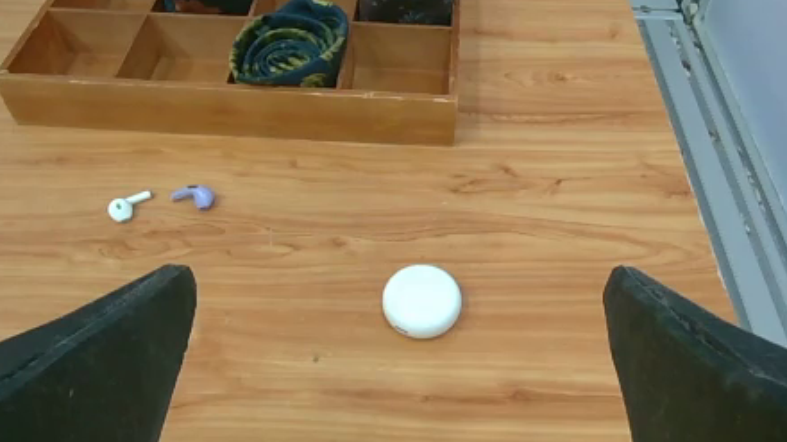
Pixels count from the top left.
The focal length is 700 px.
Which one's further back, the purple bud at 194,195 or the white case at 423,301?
purple bud
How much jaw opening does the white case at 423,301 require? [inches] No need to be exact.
2
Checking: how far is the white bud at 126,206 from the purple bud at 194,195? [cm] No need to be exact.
5
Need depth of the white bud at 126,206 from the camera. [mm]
484
